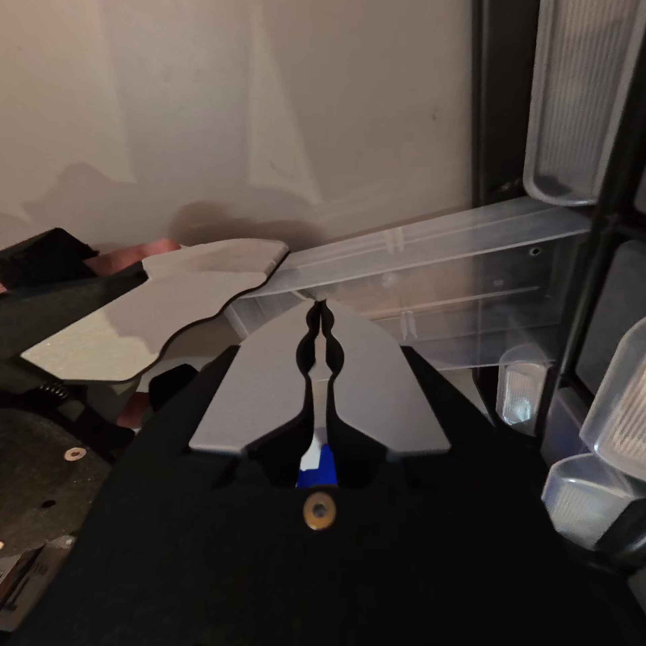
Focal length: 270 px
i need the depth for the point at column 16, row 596 2510 mm
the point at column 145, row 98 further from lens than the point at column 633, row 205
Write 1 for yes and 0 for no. 1
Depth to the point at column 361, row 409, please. 72 mm
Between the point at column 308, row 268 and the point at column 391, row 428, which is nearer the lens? The point at column 391, row 428
